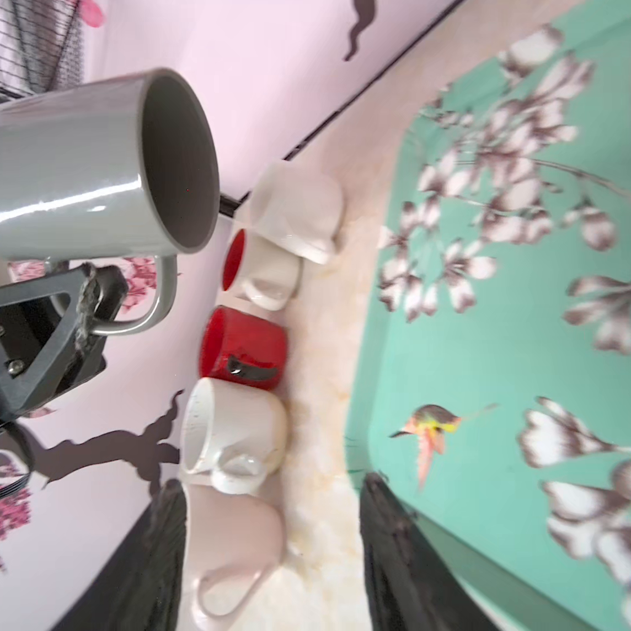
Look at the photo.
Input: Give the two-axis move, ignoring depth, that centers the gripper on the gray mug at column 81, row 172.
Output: left by 81 millimeters / up by 59 millimeters
